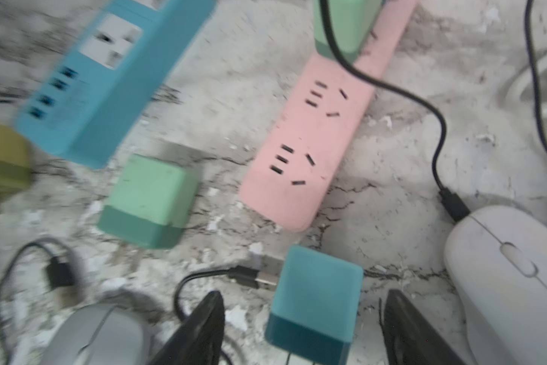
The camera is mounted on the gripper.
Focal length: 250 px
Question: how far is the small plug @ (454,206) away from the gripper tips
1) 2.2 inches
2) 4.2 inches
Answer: 2

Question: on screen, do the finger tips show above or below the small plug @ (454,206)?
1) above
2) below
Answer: 2

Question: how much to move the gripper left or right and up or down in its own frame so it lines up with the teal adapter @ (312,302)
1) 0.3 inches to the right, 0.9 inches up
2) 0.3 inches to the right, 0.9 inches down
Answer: 2

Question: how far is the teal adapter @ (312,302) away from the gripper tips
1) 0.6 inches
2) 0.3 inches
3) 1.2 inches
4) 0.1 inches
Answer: 3

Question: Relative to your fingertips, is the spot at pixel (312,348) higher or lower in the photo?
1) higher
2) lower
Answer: 2

